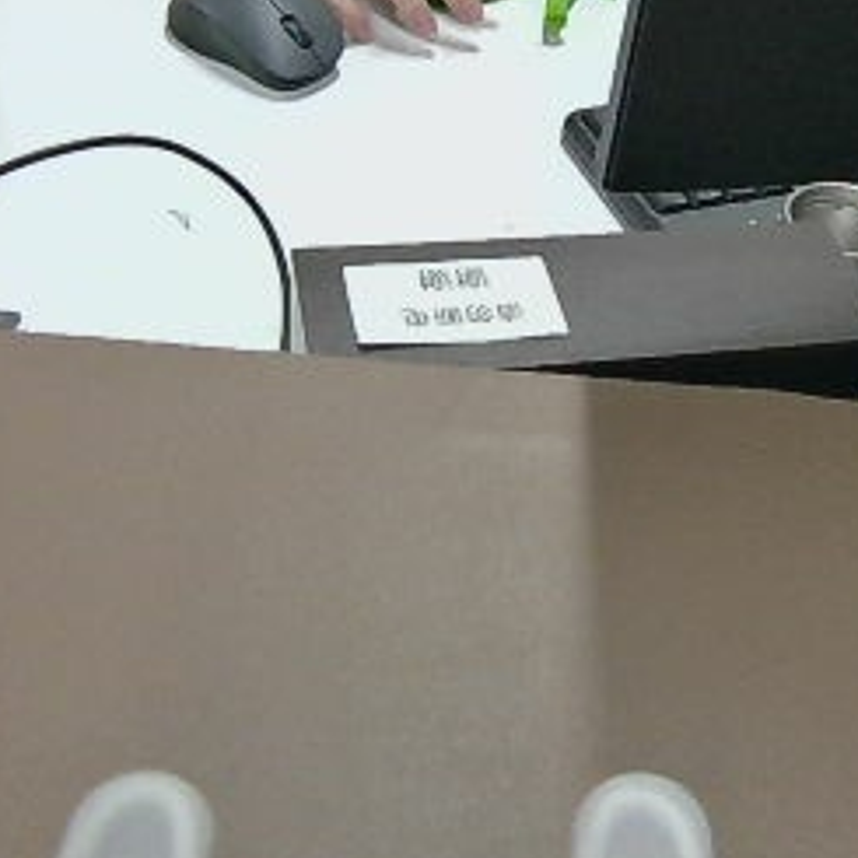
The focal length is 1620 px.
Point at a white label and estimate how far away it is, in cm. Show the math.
Position in the image: (453, 299)
Edges: (352, 303), (555, 296)
Apparent size = sqrt((555 - 352)^2 + (303 - 296)^2) = 203 px
Actual size: about 7.8 cm
Depth = focal length * actual size / apparent size = 1620 * 7.8 / 203 = 62.2 cm
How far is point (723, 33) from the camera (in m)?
0.54
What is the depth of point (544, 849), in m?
0.39
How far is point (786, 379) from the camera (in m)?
0.63
